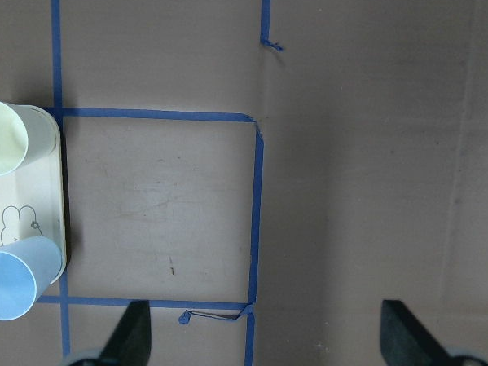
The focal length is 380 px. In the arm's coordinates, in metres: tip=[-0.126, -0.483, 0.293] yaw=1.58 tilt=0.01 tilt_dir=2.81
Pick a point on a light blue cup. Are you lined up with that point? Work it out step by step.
Light blue cup: pixel (15, 271)
Spot straight below the gripper: (251, 193)
Error right in the image ~ -0.287 m
Error up in the image ~ -0.086 m
Image right, in the arm's axes = (cos(yaw), sin(yaw)) = (cos(1.58), sin(1.58)) = (-0.009, 1.000)
Image up, in the arm's axes = (-sin(yaw), cos(yaw)) = (-1.000, -0.009)
Move = error right * image right + error up * image up = -0.287 * (-0.009, 1.000) + (-0.086) * (-1.000, -0.009) = (0.089, -0.286) m
Target = tip + move = (-0.126, -0.483) + (0.089, -0.286) = (-0.037, -0.769) m
Length of the move = sqrt(0.089**2 + (-0.286)**2) = 0.300 m
Lined up (within 0.02 m)? 0.300 >= 0.02, so no
